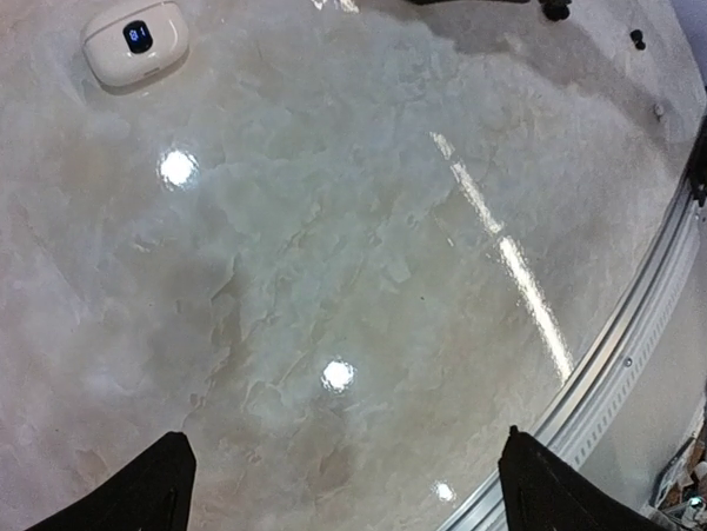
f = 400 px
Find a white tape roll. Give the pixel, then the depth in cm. There isn't a white tape roll in this view.
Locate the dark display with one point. <135, 41>
